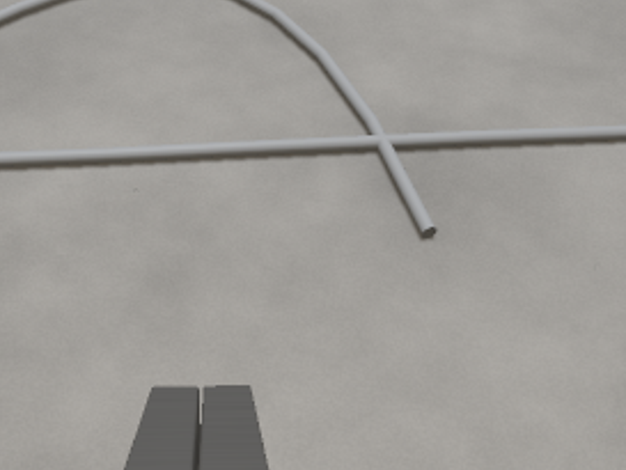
Operator: How far does the spot at pixel <17, 324> lie from the point of view of this shot? Give it in inches. Format: JSON
Robot: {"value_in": 7.5}
Operator: How far does the spot at pixel <507, 207> lie from the point of view of this shot? Give it in inches. Format: JSON
Robot: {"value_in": 9.5}
Operator: How far does the spot at pixel <338, 225> lie from the point of view of this shot? Give it in inches. Format: JSON
Robot: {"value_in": 9.0}
Operator: How far does the spot at pixel <271, 347> lie from the point of view of this shot? Give it in inches. Format: JSON
Robot: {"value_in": 7.7}
Operator: How far does the spot at pixel <124, 299> lie from the point of view of this shot? Give it in inches. Format: JSON
Robot: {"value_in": 7.9}
Operator: How far does the spot at pixel <12, 379> lie from the point of view of this shot? Give it in inches. Format: JSON
Robot: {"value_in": 7.1}
Operator: Find the distance between the spot at pixel <420, 118> and the camera. Give it in inches. Format: JSON
Robot: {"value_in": 10.4}
Operator: What's the distance between the spot at pixel <124, 299> and the spot at pixel <420, 118>? Give it in inches. Format: JSON
Robot: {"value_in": 4.6}
